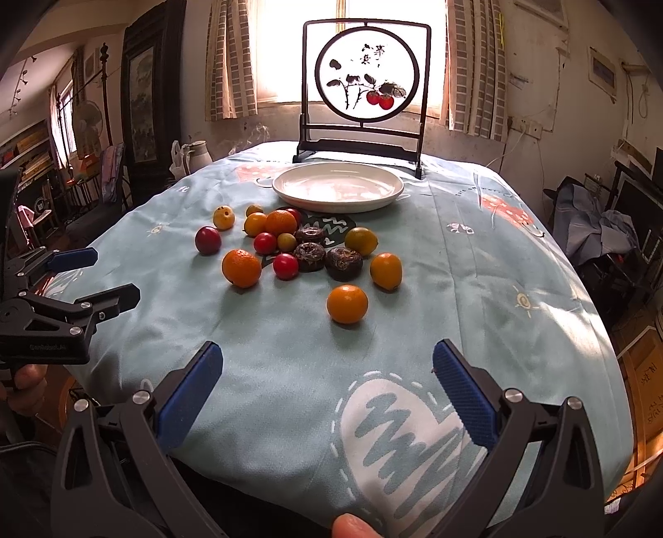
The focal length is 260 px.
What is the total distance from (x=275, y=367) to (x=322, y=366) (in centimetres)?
4.0

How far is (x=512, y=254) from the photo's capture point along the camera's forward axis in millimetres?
328

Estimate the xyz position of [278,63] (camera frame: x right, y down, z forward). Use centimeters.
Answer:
(-27.8, -114.6, 104.9)

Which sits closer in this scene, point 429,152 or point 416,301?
point 416,301

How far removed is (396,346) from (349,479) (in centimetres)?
12.4

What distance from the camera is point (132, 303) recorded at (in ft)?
0.45

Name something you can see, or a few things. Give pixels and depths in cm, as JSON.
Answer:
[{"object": "smaller orange citrus", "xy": [347, 303], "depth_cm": 23.1}]

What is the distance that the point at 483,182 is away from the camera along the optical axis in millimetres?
592

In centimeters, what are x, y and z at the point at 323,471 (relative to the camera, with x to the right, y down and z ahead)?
(-0.3, 13.0, 12.7)

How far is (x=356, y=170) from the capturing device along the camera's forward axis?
1.851 ft

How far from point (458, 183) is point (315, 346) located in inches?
22.38

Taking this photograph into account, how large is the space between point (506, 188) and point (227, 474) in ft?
2.78

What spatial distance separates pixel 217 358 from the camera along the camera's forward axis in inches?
4.13

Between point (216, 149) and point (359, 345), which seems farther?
point (216, 149)

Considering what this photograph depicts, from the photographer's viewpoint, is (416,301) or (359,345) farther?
(416,301)

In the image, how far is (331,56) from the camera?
21.19 inches

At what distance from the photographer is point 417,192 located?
0.52 metres

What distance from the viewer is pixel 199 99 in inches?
49.05
